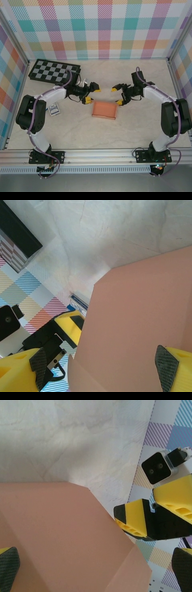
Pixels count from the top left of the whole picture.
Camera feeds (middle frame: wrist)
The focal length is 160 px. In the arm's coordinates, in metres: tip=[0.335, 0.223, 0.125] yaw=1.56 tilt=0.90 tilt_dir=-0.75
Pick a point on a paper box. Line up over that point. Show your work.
Paper box: pixel (152, 307)
Where the gripper would land: (170, 265)
Gap right in the image: about 0.007 m (as if seen from straight overhead; perspective puts the point's pixel left of the landing spot)
Gap up in the image: about -0.014 m
Image right, in the arm's axes = (cos(yaw), sin(yaw)) = (cos(1.56), sin(1.56)) = (0.011, 1.000)
Image up, in the arm's axes = (-sin(yaw), cos(yaw)) = (-1.000, 0.011)
Move = gap right * image right + gap up * image up = 0.007 * (0.011, 1.000) + (-0.014) * (-1.000, 0.011) = (0.014, 0.007) m
Target = tip + move = (0.335, 0.223) + (0.014, 0.007) = (0.349, 0.230) m
Distance to move = sqrt(0.014^2 + 0.007^2) = 0.016 m
Lined up before the move (within 0.02 m)? 0.016 < 0.02, so yes
